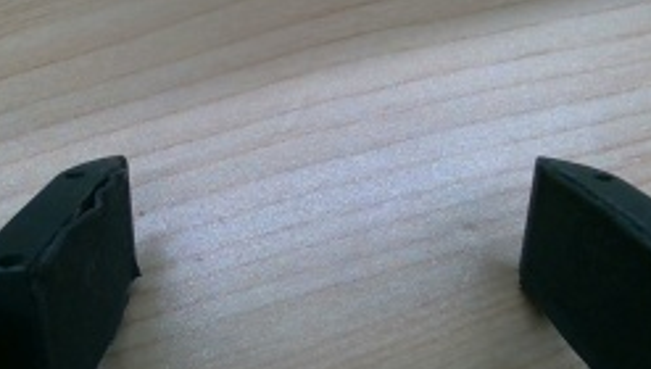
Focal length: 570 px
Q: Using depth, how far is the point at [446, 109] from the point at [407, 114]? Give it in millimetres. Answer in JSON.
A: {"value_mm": 9}
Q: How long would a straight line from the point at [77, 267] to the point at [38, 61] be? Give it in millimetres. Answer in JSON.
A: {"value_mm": 76}
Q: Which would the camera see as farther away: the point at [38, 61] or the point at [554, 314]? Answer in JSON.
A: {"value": "point at [38, 61]"}
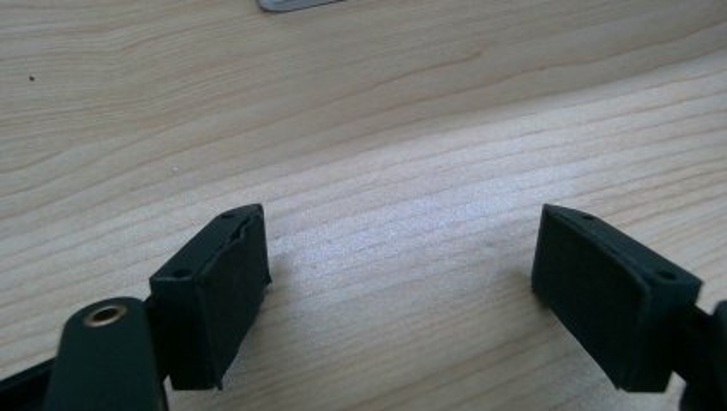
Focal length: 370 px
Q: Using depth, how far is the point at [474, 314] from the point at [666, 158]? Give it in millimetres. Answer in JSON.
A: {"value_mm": 88}
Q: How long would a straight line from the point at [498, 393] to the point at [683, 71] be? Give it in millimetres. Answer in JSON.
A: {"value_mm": 145}
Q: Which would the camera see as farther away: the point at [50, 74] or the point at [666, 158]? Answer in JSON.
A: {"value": "point at [50, 74]"}
